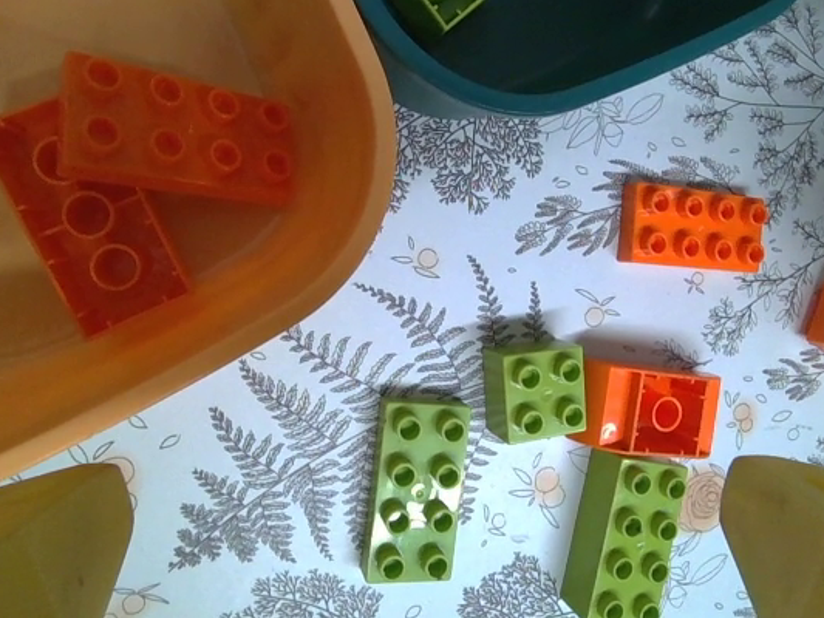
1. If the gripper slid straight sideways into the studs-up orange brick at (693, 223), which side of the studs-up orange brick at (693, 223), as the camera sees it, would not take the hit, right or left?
right
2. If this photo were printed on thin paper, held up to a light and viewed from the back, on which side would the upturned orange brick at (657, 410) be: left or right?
left
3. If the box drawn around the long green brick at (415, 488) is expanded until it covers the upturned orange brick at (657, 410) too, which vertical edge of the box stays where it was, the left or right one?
left
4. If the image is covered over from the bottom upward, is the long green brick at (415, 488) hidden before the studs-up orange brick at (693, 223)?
yes
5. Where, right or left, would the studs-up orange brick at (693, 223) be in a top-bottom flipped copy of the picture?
right
